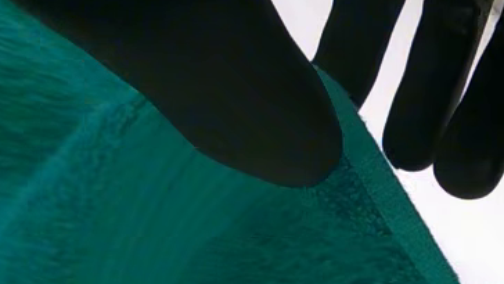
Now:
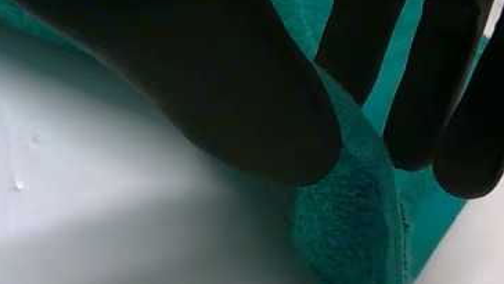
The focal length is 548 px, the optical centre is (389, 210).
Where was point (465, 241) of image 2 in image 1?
out of view
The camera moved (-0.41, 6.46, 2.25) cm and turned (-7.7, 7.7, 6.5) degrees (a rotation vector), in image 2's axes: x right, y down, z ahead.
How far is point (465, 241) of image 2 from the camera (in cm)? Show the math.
In image 1: out of view, so can't triangulate
Estimated depth ≈ 29.6 cm
